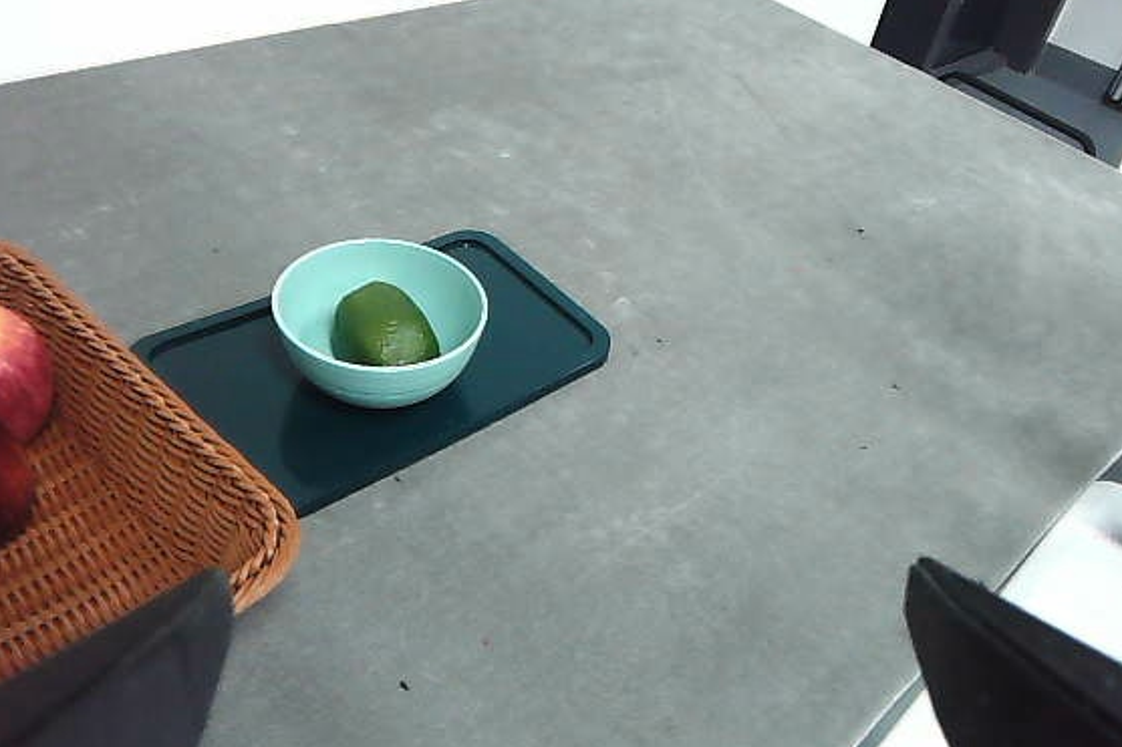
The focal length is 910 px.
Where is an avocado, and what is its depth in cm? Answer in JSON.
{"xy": [387, 327], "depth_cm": 53.4}
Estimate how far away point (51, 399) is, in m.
0.47
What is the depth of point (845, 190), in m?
0.83
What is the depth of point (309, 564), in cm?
46.1
